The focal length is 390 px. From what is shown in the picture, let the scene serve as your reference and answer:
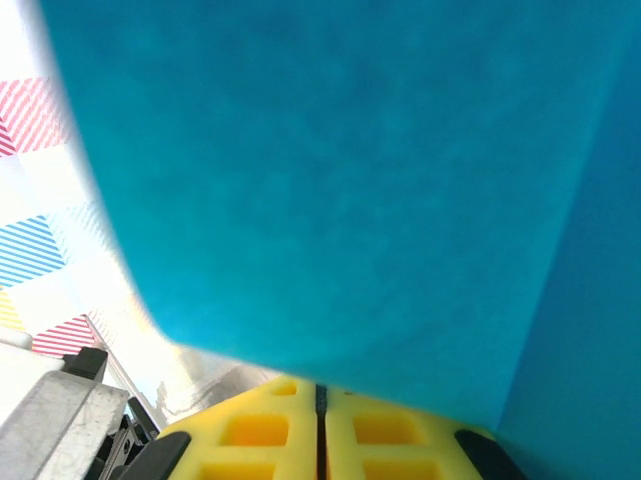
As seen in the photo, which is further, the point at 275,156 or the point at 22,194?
the point at 22,194

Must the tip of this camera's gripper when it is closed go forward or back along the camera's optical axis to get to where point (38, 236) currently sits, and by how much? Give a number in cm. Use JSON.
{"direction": "forward", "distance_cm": 45.8}

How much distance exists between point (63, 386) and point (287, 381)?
0.232ft

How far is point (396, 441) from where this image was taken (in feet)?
0.229

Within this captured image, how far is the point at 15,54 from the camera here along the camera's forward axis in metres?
0.464

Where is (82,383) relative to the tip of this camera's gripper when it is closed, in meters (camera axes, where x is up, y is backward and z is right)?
(-0.006, -0.018, -0.068)

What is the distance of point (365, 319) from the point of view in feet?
0.184

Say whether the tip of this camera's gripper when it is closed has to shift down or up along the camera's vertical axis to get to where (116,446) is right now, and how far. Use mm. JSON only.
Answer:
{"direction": "down", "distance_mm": 53}

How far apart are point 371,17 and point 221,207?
27mm

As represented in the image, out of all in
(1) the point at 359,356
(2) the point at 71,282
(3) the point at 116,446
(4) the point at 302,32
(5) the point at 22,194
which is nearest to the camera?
(4) the point at 302,32

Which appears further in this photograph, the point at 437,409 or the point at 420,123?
the point at 437,409

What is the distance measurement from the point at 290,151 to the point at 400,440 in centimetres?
5.5

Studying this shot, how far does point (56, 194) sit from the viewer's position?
0.529 m

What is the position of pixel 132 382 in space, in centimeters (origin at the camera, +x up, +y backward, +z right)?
(-18.4, -50.9, -23.9)

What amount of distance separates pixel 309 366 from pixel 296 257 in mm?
21

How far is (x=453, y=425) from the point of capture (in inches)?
2.53

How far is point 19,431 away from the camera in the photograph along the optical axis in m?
0.095

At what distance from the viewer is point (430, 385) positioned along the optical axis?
6.1cm

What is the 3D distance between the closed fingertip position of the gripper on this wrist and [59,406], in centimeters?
7.1

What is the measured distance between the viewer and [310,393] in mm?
76

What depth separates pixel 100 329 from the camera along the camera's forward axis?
548 mm

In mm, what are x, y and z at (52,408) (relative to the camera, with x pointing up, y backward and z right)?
(-44, -102, -69)

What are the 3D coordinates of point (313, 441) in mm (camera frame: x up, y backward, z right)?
(-31, -61, 0)

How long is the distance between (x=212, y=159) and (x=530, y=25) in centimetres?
3.5

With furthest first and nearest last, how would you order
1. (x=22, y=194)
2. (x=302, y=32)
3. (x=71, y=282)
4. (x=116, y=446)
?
1. (x=71, y=282)
2. (x=22, y=194)
3. (x=116, y=446)
4. (x=302, y=32)

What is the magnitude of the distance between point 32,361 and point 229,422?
7.9 cm

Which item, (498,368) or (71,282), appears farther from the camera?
(71,282)
